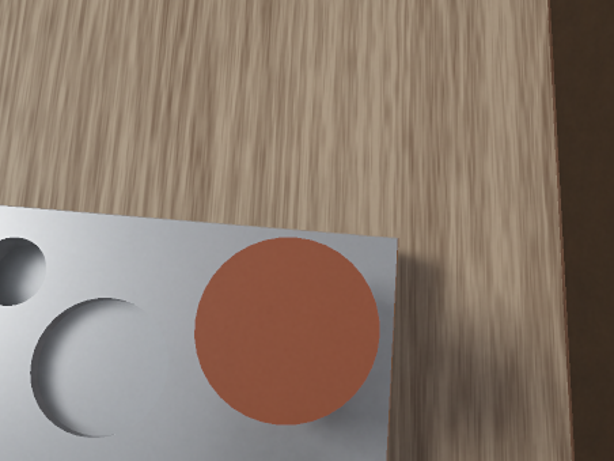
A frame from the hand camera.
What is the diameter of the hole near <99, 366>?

~45 millimetres.

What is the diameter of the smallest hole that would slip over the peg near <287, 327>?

~48 millimetres.

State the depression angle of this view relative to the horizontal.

~78°.

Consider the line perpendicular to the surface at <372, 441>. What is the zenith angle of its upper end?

~0°.

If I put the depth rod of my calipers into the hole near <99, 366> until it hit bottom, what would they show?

~6 millimetres.

